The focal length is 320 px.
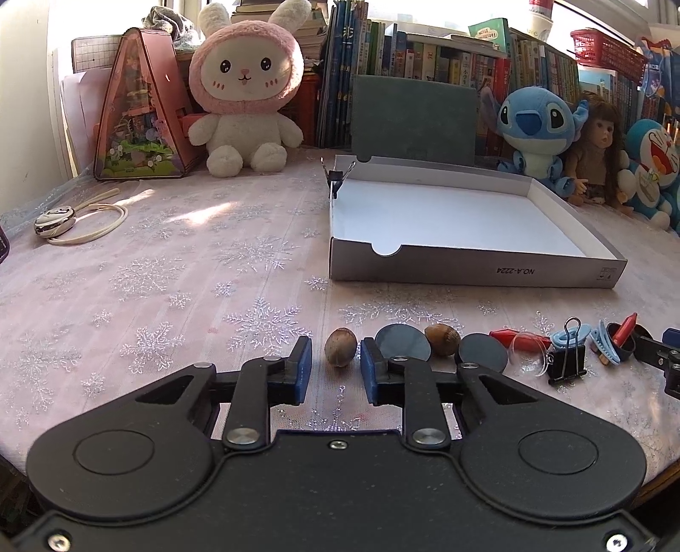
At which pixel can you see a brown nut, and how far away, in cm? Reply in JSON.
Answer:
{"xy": [341, 346], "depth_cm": 16.1}

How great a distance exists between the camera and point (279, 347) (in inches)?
6.92

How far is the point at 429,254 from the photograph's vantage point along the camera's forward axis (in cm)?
21.5

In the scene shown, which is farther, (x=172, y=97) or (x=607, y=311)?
(x=172, y=97)

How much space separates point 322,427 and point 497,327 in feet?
0.451

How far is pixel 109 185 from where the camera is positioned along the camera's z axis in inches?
15.47

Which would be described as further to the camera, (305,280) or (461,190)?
(461,190)

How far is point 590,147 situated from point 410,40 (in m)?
0.396

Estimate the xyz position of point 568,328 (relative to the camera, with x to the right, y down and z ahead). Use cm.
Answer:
(17.8, 4.6, 19.5)

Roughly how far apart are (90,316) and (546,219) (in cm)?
49.9

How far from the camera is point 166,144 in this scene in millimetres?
394

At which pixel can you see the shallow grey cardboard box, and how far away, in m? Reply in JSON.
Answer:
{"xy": [467, 271], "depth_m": 0.224}

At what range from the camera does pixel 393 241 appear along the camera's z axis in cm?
28.2

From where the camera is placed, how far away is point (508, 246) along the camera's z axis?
0.943ft

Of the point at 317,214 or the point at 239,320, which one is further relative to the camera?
the point at 317,214

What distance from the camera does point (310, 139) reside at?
53.7cm

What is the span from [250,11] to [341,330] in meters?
0.582

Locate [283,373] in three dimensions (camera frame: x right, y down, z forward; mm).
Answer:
(-18, 35, 100)

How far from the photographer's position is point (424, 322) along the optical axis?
0.659 ft
